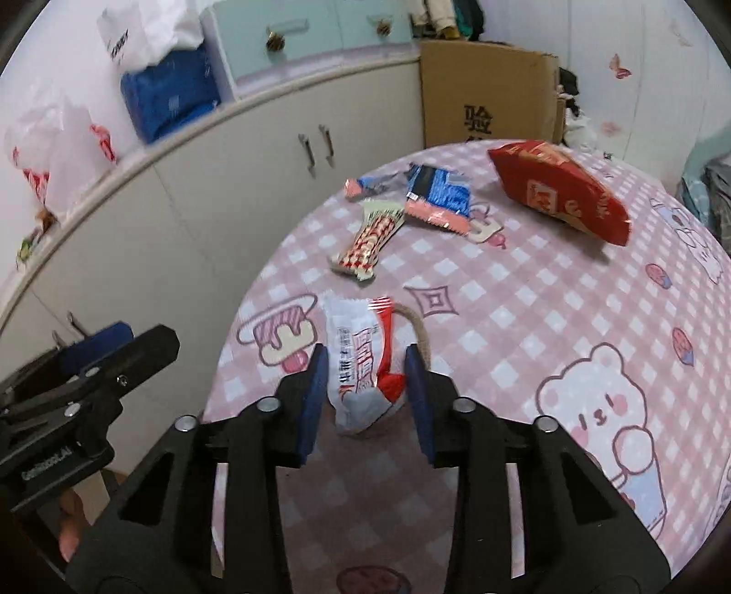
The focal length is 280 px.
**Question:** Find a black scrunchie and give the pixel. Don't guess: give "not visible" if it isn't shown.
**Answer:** not visible

**Question:** is the camera less than 12 cm away from point (336, 202)
Reply YES or NO.
**Answer:** NO.

**Question:** Locate a red bag with one point. Don't guess: give "not visible" if it isn't shown.
**Answer:** (562, 192)

